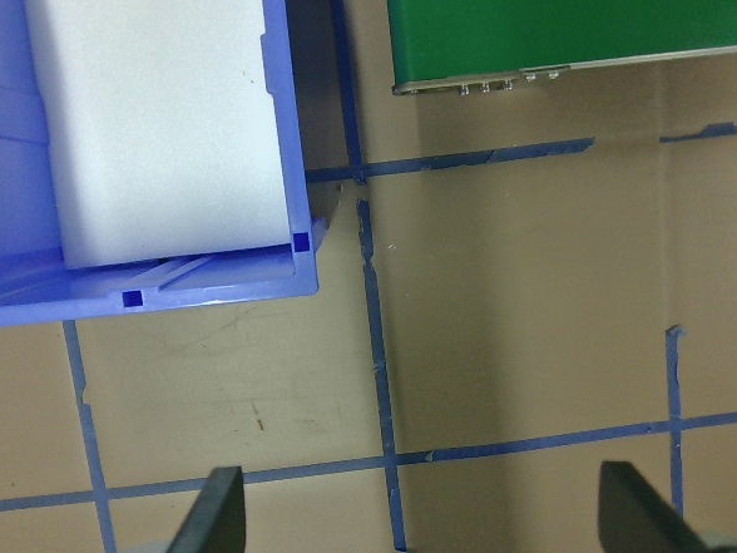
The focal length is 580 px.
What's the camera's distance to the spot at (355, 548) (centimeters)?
about 49.6 cm
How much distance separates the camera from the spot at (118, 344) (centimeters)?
about 46.5 cm
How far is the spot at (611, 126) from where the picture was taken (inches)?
about 17.3 in
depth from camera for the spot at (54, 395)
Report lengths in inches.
about 18.6 in
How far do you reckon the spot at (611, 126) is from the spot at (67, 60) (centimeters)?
about 39.8 cm
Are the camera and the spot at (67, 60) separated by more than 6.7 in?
yep
